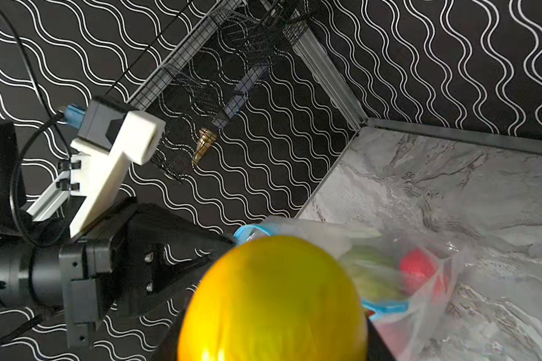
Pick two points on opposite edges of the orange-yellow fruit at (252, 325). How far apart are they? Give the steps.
Real size: about 4.4 cm
Opposite edges: (182, 325), (366, 325)
Size in the image = 366 - 182 = 184 px
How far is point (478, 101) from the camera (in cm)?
46.2
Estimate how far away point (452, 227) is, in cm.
41.3
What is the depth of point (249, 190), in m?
0.654
